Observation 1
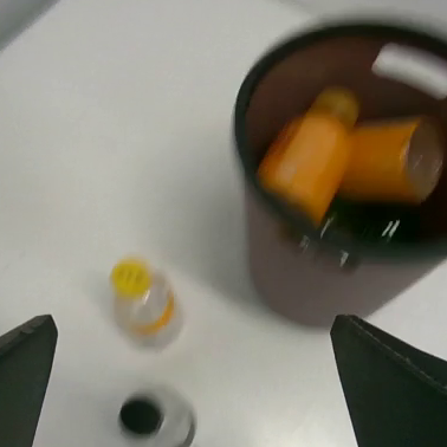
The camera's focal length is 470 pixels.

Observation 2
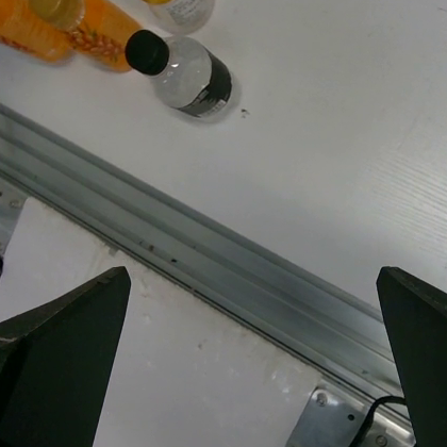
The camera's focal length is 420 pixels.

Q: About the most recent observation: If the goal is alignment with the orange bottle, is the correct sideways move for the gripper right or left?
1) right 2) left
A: 2)
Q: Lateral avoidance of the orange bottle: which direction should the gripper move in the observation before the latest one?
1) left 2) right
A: 1)
